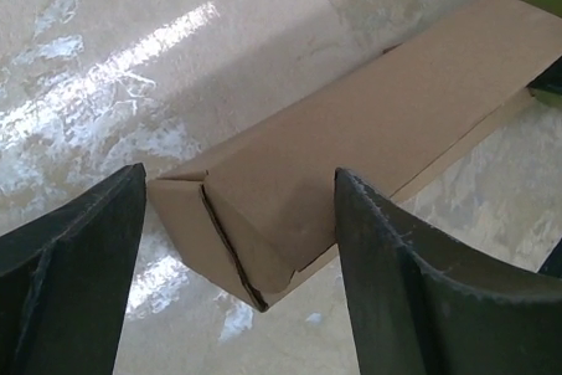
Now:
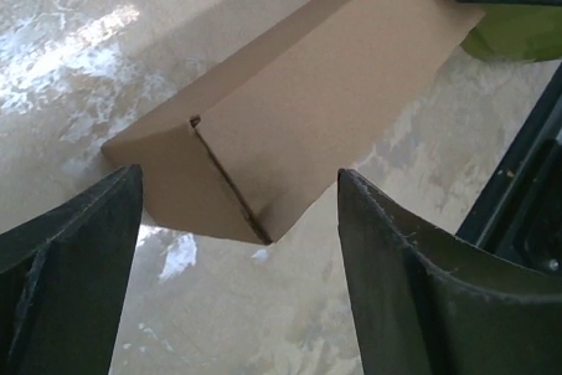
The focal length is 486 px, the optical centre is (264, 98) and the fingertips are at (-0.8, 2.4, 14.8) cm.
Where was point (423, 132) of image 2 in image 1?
[488, 189]
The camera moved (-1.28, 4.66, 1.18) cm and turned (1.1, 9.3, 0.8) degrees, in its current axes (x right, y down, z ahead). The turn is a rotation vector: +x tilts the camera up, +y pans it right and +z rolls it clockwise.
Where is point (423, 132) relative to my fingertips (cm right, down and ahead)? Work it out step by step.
Same point in image 1: (488, 189)
Lens distortion: small
With the camera's turn undone = (488, 189) rotated by (-1.1, -9.3, -0.8) degrees = (400, 191)
Disparity in y = 191 - 132 = 59 px
Pixels from centre = 191 - 98 = 93 px
Depth = (focal length · move down - pixels from centre · move ahead) / disparity = (486 · 4.66 - 93 · 1.18) / 59 = (2264.76 - 109.74) / 59 = 2155.02 / 59 = 36.5 cm
Right of the camera = (x - centre x) · depth / focal length = (423 - 264) · 36.5 / 486 = 11.9 cm
Down from the camera = (y - centre y) · depth / focal length = (132 - 98) · 36.5 / 486 = 2.6 cm
Offset = (right, down, depth) - fingertips = (11.9, 2.6, 36.5) - (-0.8, 2.4, 14.8) = (12.7, 0.2, 21.7) cm
Would the fingertips close on that exact spot? no
